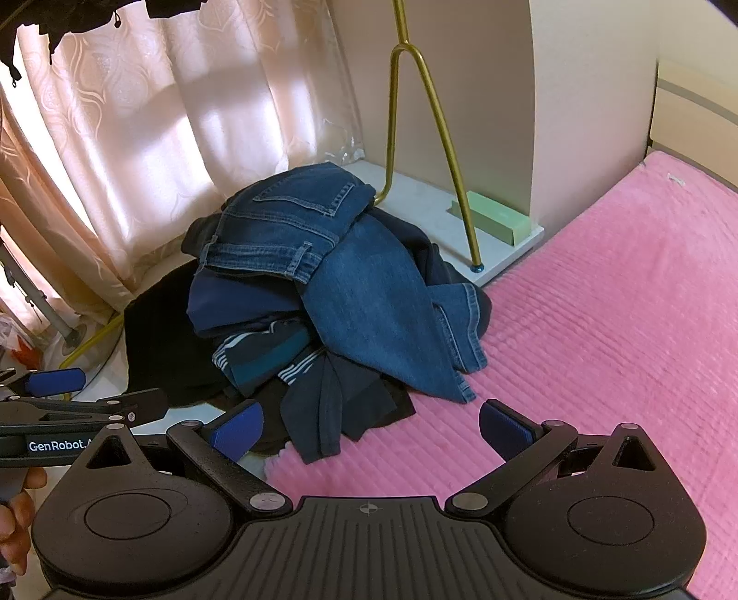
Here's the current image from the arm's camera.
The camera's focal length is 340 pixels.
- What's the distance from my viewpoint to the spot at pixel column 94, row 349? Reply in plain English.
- Roughly 0.719 metres from the viewpoint.
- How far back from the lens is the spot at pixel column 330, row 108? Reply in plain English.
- The depth is 1.064 metres.
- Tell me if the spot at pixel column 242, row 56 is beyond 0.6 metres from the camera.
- yes
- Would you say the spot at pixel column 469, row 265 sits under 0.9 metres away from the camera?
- yes
